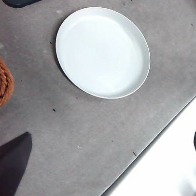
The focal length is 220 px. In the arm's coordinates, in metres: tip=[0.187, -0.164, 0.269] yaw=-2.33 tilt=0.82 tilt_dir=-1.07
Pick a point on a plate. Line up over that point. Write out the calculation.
Plate: pixel (103, 51)
Spot straight below the gripper: (64, 165)
Gap right in the picture ≈ 0.054 m
Gap up in the picture ≈ 0.209 m
Picture right, in the arm's axes = (cos(yaw), sin(yaw)) = (cos(-2.33), sin(-2.33)) = (-0.688, -0.725)
Picture up, in the arm's axes = (-sin(yaw), cos(yaw)) = (0.725, -0.688)
Move = gap right * picture right + gap up * picture up = 0.054 * (-0.688, -0.725) + 0.209 * (0.725, -0.688) = (0.114, -0.183) m
New position = tip + move = (0.187, -0.164) + (0.114, -0.183) = (0.301, -0.347) m
Distance to move = sqrt(0.114^2 + (-0.183)^2) = 0.216 m
Lined up already (within 0.02 m)? 0.216 >= 0.02, so no
